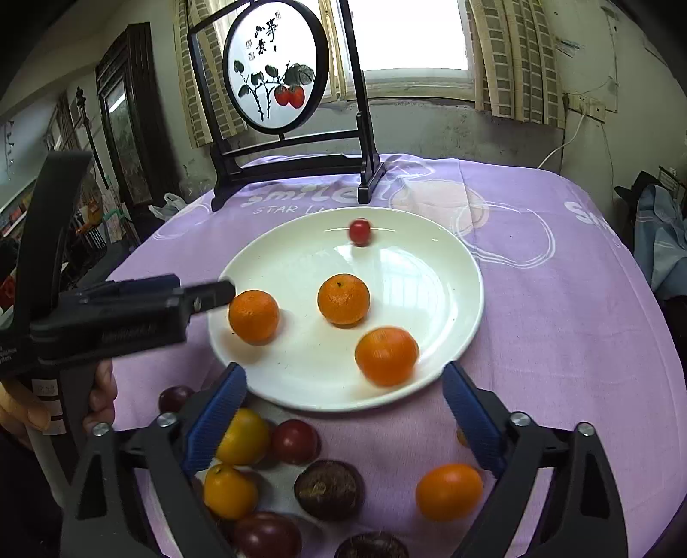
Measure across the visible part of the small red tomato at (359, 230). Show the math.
True size ≈ 3.3 cm
Endpoints: (359, 218), (359, 247)
Apparent size = 247 - 218 = 29 px
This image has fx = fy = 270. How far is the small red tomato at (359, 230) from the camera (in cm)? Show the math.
Distance from the camera = focal length * true size / apparent size = 270 * 3.3 / 29 = 30.7 cm
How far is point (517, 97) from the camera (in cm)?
51.0
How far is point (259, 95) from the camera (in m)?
0.396
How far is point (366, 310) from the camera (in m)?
0.220
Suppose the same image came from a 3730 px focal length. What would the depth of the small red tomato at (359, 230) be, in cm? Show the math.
Distance from the camera = focal length * true size / apparent size = 3730 * 3.3 / 29 = 424.4 cm
